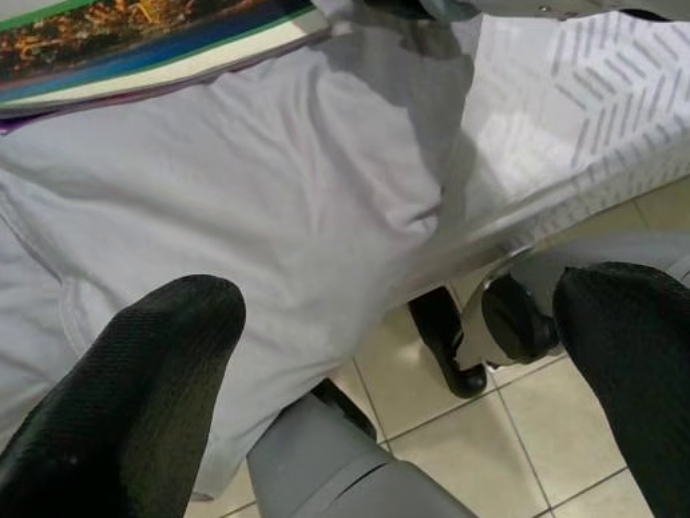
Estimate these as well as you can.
[INFO] the surface at <285, 346> depth from viewpoint: 301 millimeters
[INFO] distance camera to the surface at <112, 414>: 62 millimeters
[INFO] depth to the surface at <583, 335>: 95 millimeters
[INFO] true distance the surface at <583, 335> to the surface at <384, 293>: 233 millimeters
